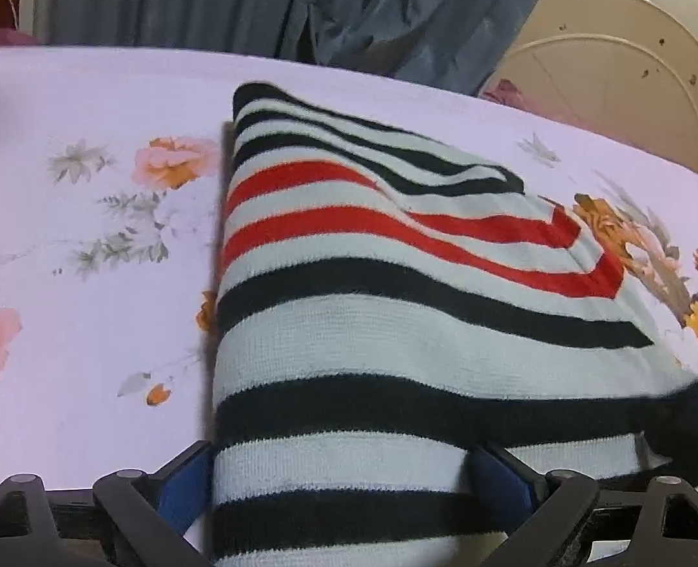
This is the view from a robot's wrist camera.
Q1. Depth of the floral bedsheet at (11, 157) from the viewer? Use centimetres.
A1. ~24.4 cm

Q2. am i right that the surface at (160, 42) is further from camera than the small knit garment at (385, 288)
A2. Yes

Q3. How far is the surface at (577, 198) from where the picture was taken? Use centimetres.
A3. ~39.8 cm

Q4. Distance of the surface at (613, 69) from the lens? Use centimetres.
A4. ~148.8 cm

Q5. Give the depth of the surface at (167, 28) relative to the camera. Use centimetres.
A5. ~121.6 cm

